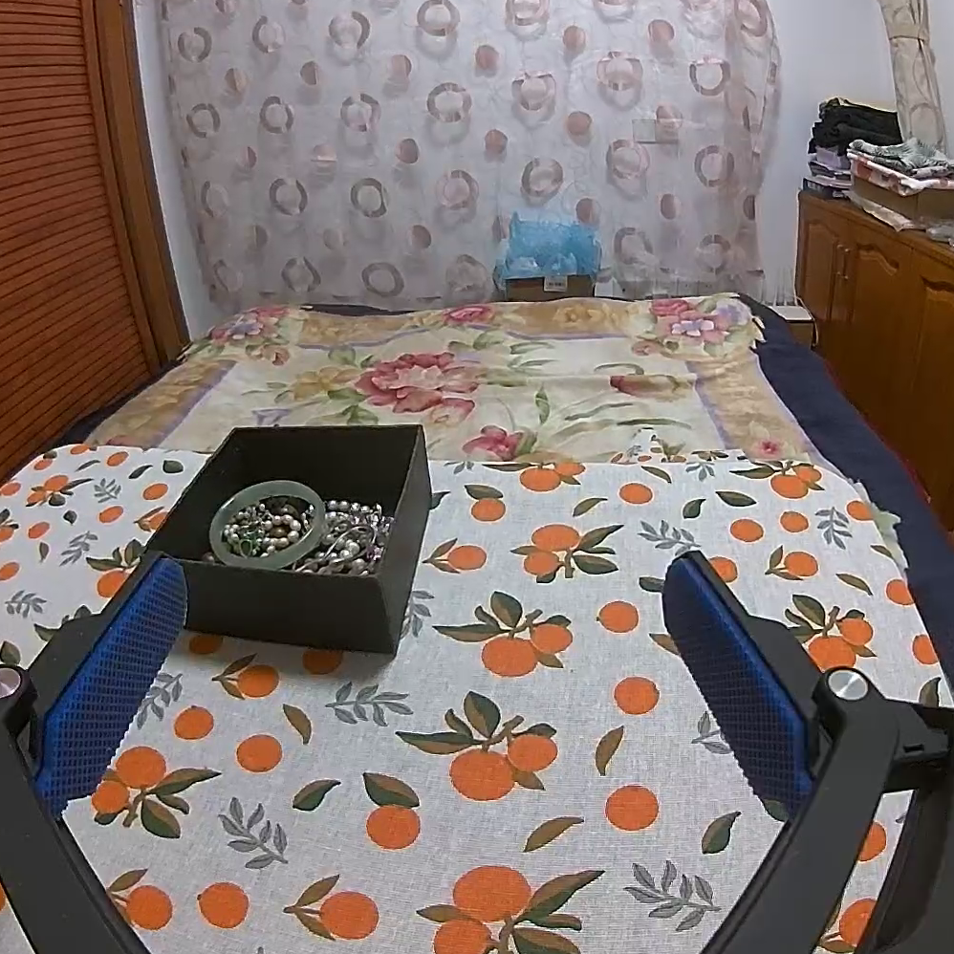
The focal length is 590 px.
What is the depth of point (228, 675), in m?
0.263
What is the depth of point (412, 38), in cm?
182.0
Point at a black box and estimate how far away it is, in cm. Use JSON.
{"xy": [350, 465], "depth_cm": 36.4}
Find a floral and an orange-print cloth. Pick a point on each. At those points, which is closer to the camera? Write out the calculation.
Floral: pixel (414, 382), depth ≈ 121.9 cm
Orange-print cloth: pixel (520, 801), depth ≈ 19.2 cm
Compare the depths: 19.2 < 121.9
Answer: orange-print cloth
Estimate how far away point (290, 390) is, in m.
1.258
